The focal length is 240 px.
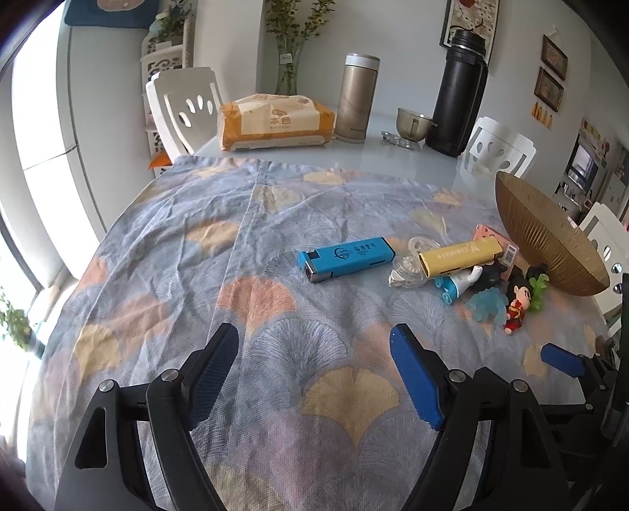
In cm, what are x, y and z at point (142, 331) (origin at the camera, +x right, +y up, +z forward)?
(-11.4, -4.6, 12.9)

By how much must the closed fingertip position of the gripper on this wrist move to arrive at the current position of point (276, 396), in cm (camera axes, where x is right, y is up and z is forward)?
(-1.9, -3.8, -1.4)

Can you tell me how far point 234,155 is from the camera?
1.102 feet

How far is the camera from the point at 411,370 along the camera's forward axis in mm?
85

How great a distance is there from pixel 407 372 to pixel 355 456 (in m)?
0.06

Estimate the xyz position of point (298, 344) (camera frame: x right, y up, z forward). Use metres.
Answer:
(-0.008, -0.050, 0.142)

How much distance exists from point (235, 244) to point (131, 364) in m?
0.13

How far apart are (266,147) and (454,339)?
1.244ft

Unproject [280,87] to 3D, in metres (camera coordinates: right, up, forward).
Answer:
(-0.117, 0.667, 0.737)

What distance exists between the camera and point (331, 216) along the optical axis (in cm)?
24.2

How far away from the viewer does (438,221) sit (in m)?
0.27

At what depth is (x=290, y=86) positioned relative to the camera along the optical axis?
29.13 inches

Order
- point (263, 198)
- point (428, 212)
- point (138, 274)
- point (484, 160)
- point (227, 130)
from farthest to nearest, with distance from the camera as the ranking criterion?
1. point (484, 160)
2. point (227, 130)
3. point (428, 212)
4. point (263, 198)
5. point (138, 274)

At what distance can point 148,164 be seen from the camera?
33.37 inches

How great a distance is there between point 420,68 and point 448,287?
1.02 metres

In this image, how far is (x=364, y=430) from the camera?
108 millimetres

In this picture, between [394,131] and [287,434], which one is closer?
[287,434]

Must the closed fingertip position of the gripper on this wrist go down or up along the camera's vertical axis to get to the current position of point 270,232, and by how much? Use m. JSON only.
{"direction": "up", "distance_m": 0.061}

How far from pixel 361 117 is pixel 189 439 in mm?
527

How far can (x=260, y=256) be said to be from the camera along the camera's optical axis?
19.1cm

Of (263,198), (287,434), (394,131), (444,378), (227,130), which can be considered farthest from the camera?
(394,131)

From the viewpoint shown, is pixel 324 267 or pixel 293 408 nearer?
pixel 293 408

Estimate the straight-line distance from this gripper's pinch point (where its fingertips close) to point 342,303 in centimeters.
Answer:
4.4

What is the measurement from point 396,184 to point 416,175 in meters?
0.09

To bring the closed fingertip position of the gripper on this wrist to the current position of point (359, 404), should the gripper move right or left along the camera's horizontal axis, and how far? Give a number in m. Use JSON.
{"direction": "right", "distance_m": 0.027}

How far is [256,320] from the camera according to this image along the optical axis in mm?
150

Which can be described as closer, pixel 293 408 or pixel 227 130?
pixel 293 408
